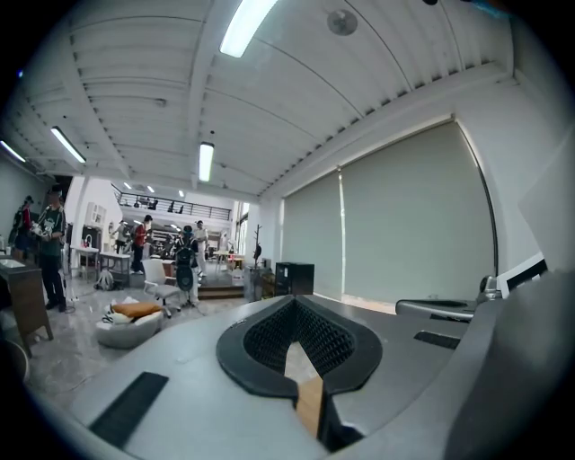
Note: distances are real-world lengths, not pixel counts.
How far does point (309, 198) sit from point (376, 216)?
1361 mm

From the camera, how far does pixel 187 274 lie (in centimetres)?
211.2

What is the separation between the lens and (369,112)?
126.1 cm

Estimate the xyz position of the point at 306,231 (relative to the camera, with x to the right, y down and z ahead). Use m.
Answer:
(0.295, 0.051, 2.534)

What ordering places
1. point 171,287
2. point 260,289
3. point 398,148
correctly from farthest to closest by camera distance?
point 260,289 > point 171,287 > point 398,148

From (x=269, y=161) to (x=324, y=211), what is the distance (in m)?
1.42

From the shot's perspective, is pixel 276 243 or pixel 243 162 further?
pixel 276 243

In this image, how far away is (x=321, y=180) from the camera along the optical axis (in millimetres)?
2353

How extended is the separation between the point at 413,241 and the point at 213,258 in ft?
19.61

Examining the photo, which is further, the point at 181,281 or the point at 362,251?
the point at 181,281

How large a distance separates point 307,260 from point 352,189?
1424 mm

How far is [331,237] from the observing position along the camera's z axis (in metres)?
2.03

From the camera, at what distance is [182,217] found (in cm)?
434.5

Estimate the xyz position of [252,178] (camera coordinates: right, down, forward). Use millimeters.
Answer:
(-925, -1193, 3046)

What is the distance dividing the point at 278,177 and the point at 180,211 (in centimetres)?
426.4

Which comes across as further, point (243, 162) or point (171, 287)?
point (243, 162)

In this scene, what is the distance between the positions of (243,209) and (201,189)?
1.96 metres

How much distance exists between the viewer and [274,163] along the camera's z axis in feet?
8.29

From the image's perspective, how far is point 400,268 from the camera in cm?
119.0

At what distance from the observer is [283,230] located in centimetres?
324.1

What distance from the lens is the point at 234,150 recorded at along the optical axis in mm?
2047

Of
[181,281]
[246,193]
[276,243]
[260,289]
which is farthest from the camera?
[246,193]

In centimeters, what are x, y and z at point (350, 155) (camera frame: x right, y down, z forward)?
(84.0, -102.6, 169.4)
